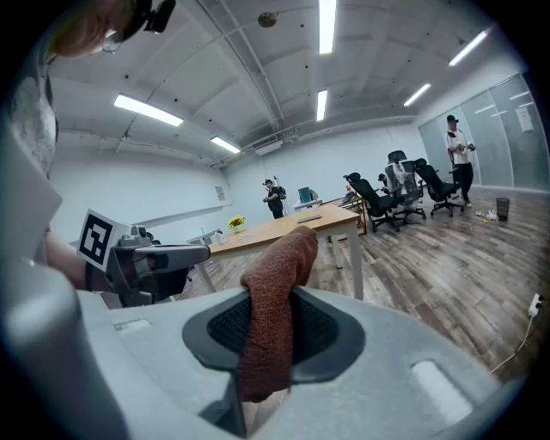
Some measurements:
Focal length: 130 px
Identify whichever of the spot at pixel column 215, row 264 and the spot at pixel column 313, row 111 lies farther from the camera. the spot at pixel column 313, row 111
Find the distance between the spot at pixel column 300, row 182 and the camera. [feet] 14.7ft
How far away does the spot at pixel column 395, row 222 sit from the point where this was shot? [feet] 5.5ft
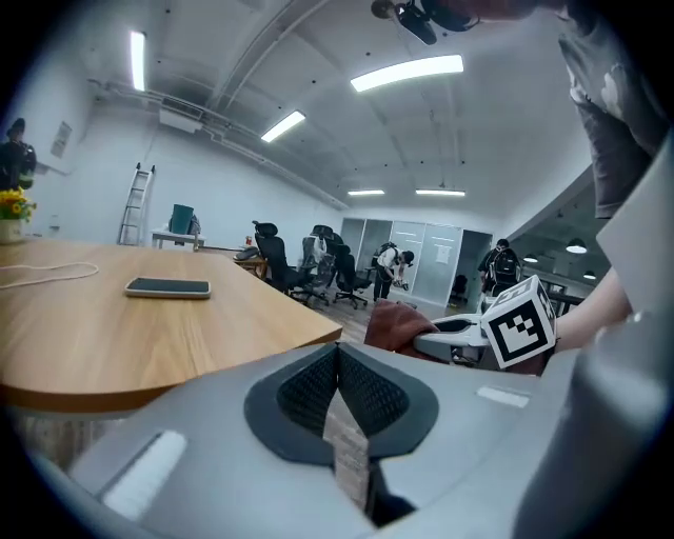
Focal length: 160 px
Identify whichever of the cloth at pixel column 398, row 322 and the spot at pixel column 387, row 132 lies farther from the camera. the spot at pixel column 387, row 132
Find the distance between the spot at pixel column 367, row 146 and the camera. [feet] 11.4ft
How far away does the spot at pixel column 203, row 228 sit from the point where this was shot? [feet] 9.6ft
